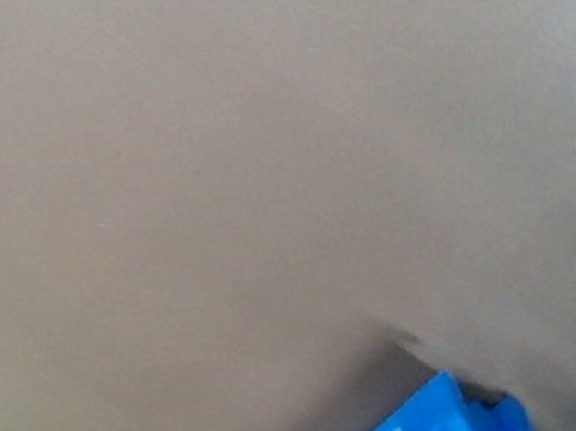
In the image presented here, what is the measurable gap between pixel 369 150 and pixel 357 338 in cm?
12.9

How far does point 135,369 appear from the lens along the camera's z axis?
0.549 m

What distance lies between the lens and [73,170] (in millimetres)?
493

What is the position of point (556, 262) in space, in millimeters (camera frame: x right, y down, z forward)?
(161, 28, 492)

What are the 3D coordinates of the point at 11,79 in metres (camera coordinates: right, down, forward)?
(-0.165, -0.081, 0.473)

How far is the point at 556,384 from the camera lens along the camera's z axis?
52.7 cm

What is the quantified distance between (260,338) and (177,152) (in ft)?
0.451

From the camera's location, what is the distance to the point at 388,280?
0.506 meters

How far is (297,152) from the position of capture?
0.477 m

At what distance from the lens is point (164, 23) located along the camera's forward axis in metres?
0.453

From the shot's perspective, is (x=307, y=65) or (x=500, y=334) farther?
(x=500, y=334)

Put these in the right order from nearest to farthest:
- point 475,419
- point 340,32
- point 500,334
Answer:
1. point 340,32
2. point 475,419
3. point 500,334

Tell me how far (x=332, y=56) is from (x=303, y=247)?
4.71 inches

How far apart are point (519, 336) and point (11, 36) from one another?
36.1 centimetres

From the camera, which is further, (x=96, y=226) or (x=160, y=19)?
(x=96, y=226)

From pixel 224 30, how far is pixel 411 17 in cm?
10.2

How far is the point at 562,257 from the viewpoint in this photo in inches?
19.31

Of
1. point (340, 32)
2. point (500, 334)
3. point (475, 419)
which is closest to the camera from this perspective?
point (340, 32)

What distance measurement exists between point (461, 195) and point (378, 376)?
137mm

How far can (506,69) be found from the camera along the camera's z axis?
449 millimetres

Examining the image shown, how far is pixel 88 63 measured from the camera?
18.31 inches

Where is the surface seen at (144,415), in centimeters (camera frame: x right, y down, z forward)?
(-10.3, 14.3, 56.5)

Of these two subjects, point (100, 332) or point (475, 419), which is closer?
point (475, 419)
